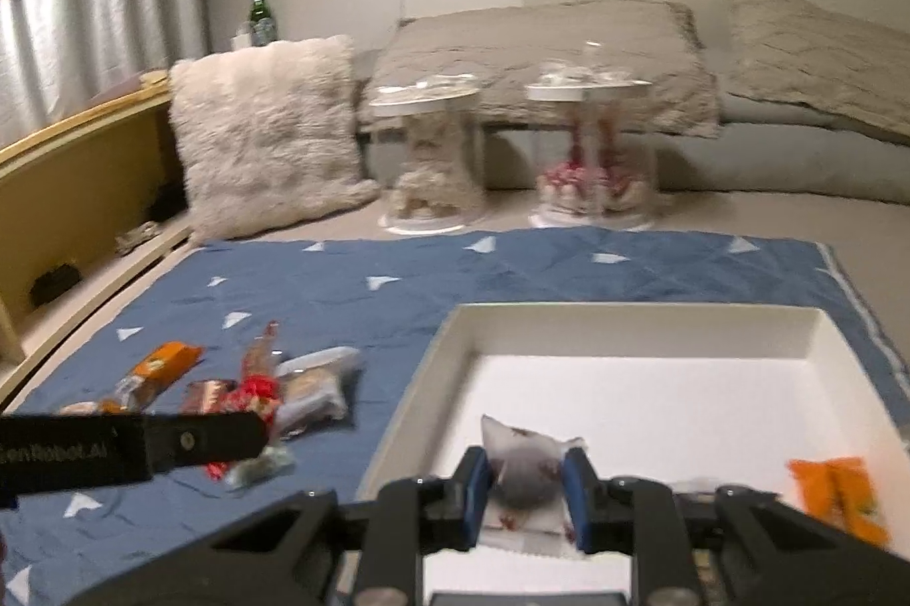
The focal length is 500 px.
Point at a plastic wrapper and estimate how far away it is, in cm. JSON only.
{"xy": [526, 514], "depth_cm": 12.9}
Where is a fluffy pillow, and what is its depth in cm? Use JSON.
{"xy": [264, 121], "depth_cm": 70.0}
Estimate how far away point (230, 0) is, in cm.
100.2
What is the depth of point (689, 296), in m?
0.497
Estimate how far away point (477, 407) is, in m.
0.386
